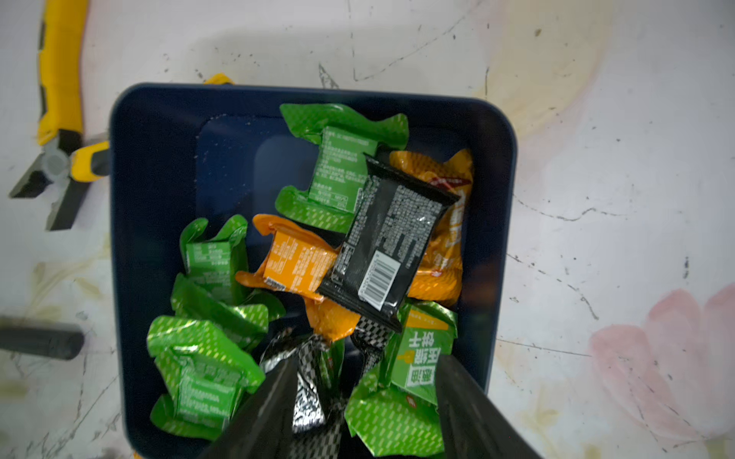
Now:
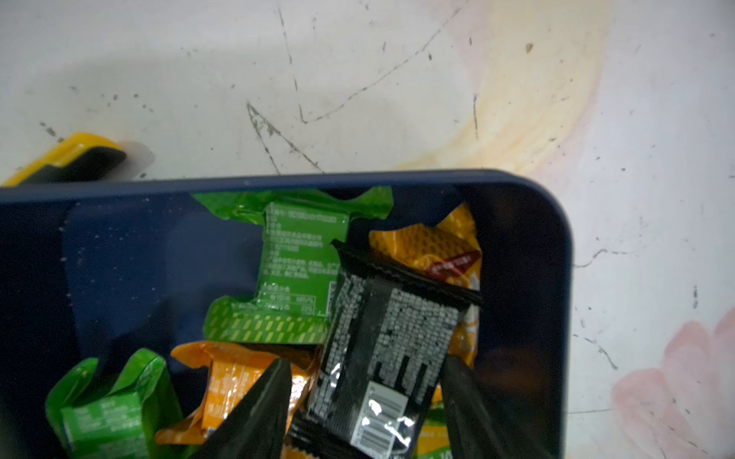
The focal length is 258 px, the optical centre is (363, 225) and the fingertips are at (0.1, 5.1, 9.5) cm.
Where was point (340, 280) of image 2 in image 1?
[365, 185]
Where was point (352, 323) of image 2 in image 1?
[369, 208]
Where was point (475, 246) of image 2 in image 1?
[469, 178]
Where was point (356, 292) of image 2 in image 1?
[374, 186]
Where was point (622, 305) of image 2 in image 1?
[607, 261]
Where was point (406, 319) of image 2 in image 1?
[405, 207]
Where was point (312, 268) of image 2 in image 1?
[348, 176]
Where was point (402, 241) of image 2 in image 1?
[411, 160]
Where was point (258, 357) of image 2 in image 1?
[305, 234]
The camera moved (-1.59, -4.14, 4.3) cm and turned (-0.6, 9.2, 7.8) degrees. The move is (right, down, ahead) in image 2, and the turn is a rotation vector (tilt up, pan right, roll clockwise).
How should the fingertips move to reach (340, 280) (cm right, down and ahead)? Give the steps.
Match in image 1: (365, 185)
Lens distortion: small
With the camera's turn undone = (365, 185) rotated by (0.6, -9.2, -7.8) degrees = (318, 185)
Parallax in y = 185 - 280 = -95 px
Pixels from centre = 185 - 225 = -40 px
Depth = (focal length * move down - pixels from centre * move ahead) / parallax = (258 * (-4.14) - (-40) * 4.3) / (-95) = (-1068.12 - (-172)) / (-95) = -896.12 / (-95) = 9.4 cm
Right of the camera = (x - centre x) * depth / focal length = (340 - 363) * 9.4 / 258 = -0.8 cm
Down from the camera = (y - centre y) * depth / focal length = (280 - 225) * 9.4 / 258 = 2.0 cm
From the fingertips = (right, down, depth) - fingertips = (-0.8, 2.0, 9.4) - (0.1, 5.1, 9.5) = (-0.9, -3.1, -0.1) cm
Between the fingers? no
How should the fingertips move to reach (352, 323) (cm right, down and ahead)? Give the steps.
Match in image 1: (369, 208)
Lens distortion: small
With the camera's turn undone = (369, 208) rotated by (0.6, -9.2, -7.8) degrees = (325, 207)
Parallax in y = 207 - 323 = -116 px
Pixels from centre = 207 - 225 = -18 px
Depth = (focal length * move down - pixels from centre * move ahead) / parallax = (258 * (-4.14) - (-18) * 4.3) / (-116) = (-1068.12 - (-77.4)) / (-116) = -990.72 / (-116) = 8.5 cm
Right of the camera ≈ -0.3 cm
Down from the camera ≈ 3.0 cm
From the fingertips = (right, down, depth) - fingertips = (-0.3, 3.0, 8.5) - (0.1, 5.1, 9.5) = (-0.4, -2.1, -1.0) cm
Between the fingers? no
